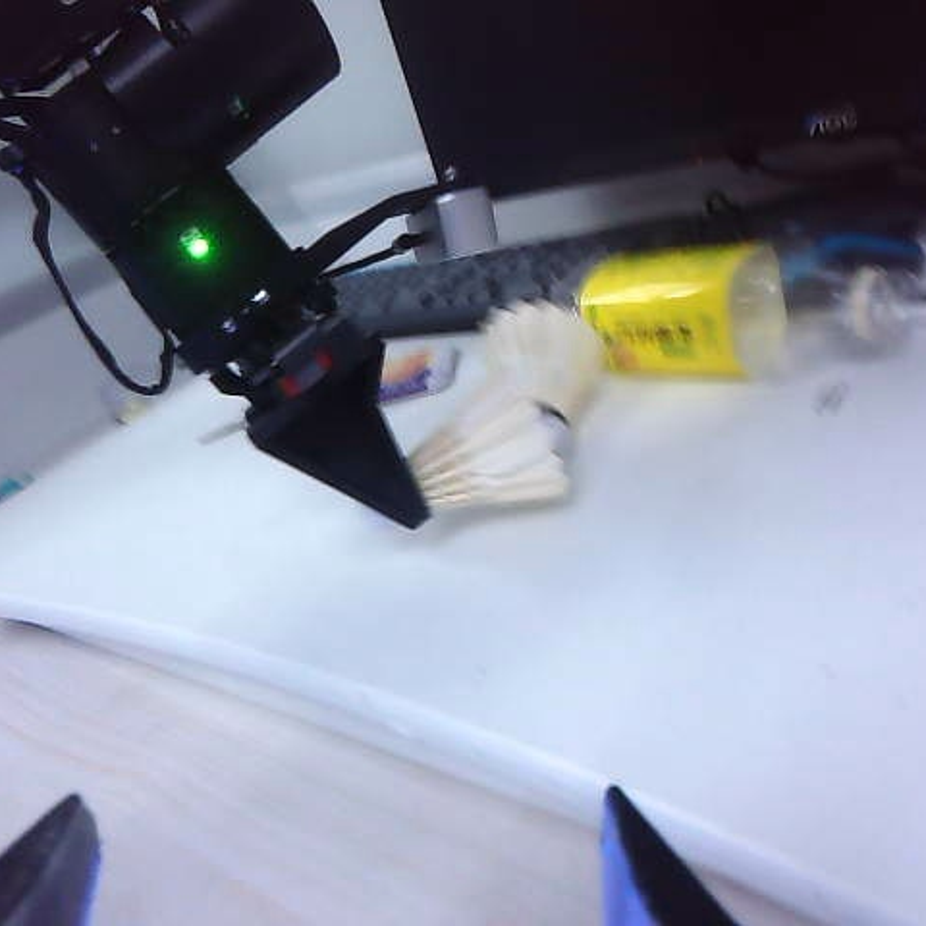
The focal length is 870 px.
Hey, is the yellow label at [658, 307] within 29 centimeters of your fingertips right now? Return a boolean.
False
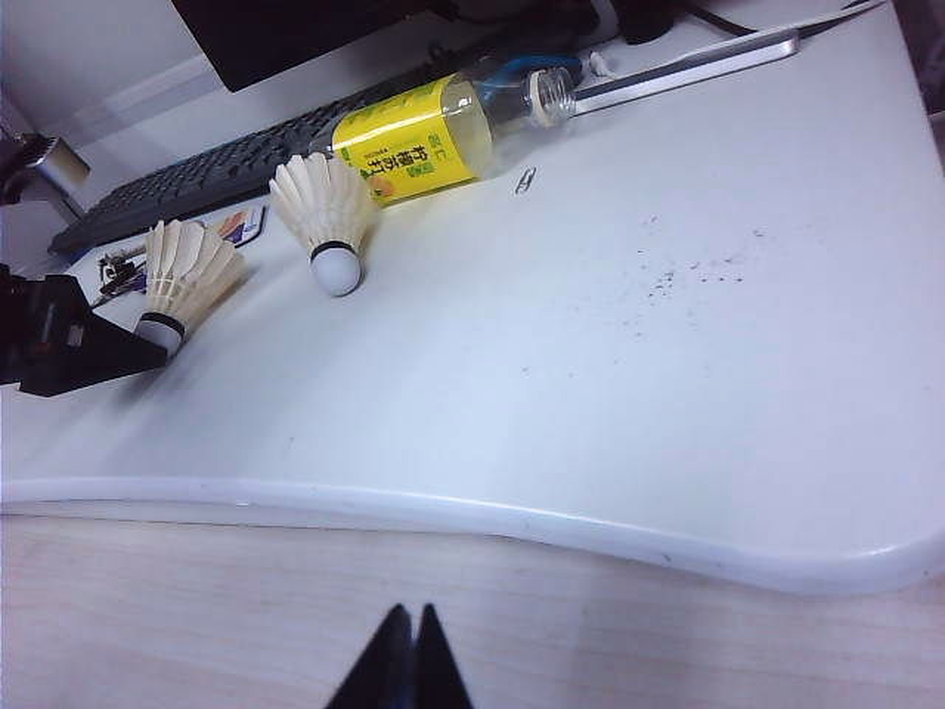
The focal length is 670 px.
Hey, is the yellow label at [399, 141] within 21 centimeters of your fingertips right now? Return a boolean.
False
